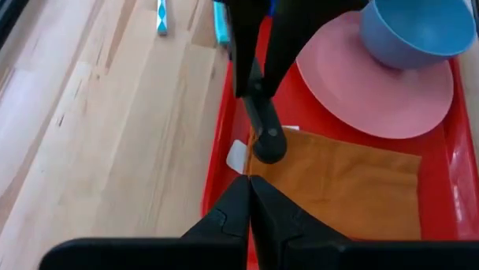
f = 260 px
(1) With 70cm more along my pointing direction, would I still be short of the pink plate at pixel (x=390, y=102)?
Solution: No.
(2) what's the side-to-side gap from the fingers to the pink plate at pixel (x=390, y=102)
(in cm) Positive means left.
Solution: -22.9
